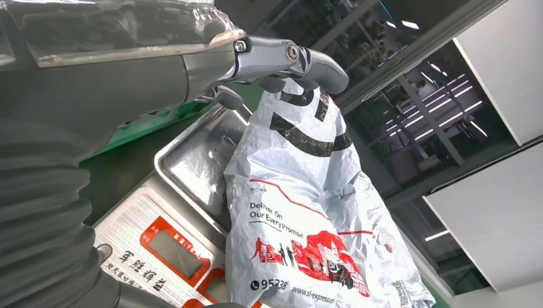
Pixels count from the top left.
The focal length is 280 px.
For point (x=347, y=190) versus point (x=102, y=246), closer to the camera is point (x=102, y=246).
